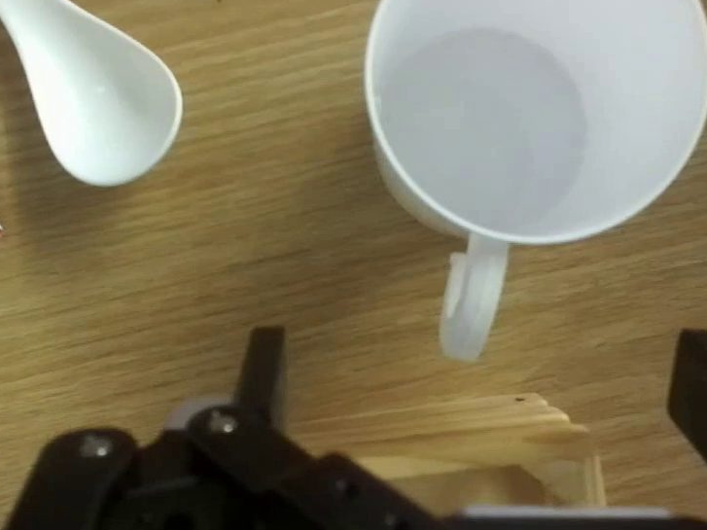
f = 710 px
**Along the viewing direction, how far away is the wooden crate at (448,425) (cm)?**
21.9cm

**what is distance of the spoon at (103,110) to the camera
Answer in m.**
0.213m

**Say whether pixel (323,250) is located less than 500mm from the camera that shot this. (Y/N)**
Y

